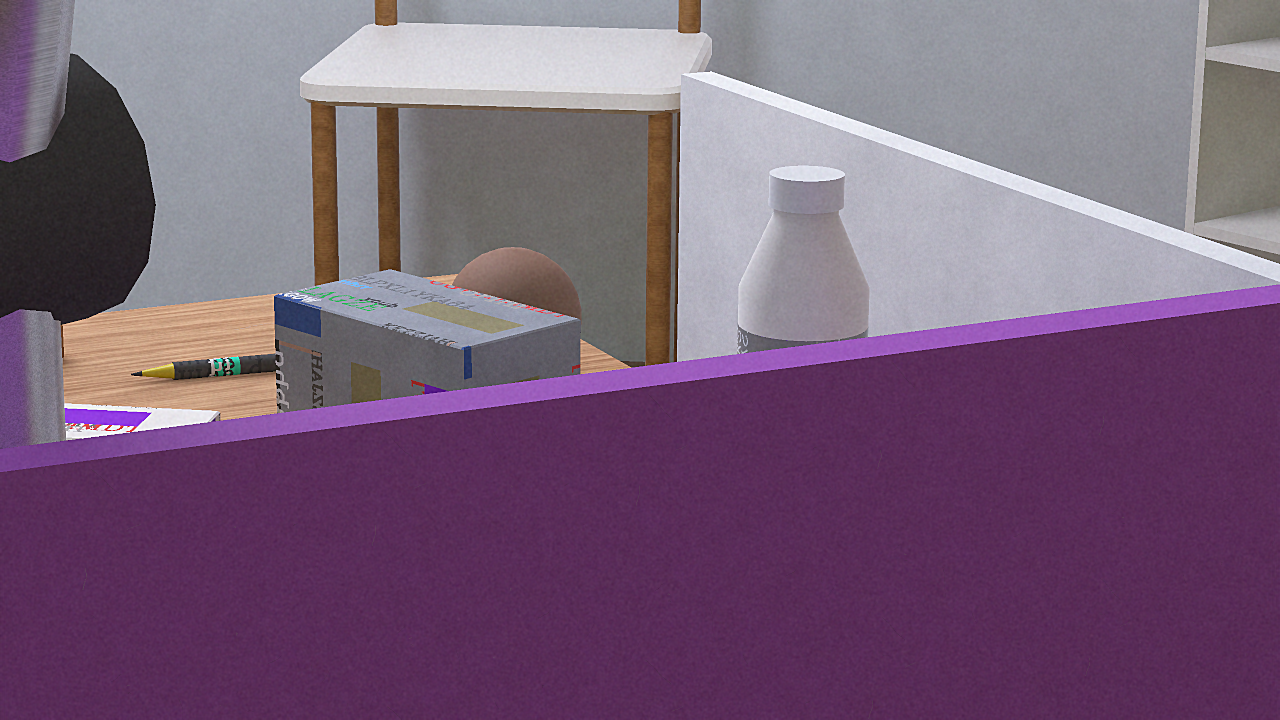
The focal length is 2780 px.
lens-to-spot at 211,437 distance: 30.3 in
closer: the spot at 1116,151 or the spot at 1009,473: the spot at 1009,473
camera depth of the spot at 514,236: 143.9 in
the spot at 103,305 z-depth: 35.7 in
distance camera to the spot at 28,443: 34.8 in
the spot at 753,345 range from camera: 43.5 in
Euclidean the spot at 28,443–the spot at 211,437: 5.4 in
